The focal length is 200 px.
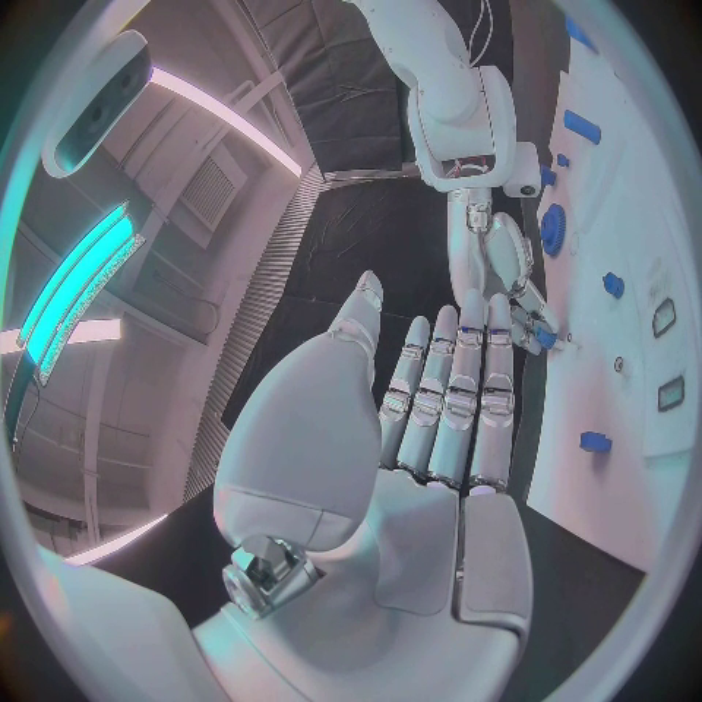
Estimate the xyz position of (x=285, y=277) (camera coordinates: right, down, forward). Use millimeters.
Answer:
(-436, -383, 1180)

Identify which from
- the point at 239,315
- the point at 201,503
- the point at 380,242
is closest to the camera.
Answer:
the point at 201,503

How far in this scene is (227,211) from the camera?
1603mm

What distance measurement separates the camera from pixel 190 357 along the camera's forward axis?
132.5cm

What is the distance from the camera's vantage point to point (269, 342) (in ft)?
3.402

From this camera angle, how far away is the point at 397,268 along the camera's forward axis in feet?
2.824

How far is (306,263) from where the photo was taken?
44.54 inches

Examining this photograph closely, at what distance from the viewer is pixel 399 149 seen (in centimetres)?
98.2

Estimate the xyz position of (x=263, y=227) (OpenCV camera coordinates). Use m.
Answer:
(-0.818, -0.904, 1.554)

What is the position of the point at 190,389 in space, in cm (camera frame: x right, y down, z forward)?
(-129.2, 23.5, 124.7)

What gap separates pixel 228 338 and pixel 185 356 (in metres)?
0.526

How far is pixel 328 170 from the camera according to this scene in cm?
121.0

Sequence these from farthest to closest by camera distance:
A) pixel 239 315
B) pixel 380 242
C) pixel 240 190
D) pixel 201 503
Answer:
pixel 240 190, pixel 239 315, pixel 380 242, pixel 201 503

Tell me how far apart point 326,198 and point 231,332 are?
3.408 feet

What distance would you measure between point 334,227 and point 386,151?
0.536 m

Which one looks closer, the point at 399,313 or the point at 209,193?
the point at 399,313

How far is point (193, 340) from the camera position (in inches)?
52.29

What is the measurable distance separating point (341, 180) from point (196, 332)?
152.8 cm

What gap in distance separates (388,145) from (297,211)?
2.618ft

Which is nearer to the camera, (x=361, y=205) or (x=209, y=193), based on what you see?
(x=361, y=205)

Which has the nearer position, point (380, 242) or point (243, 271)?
point (380, 242)

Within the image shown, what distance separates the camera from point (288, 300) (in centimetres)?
109.3

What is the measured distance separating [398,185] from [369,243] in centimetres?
41.7
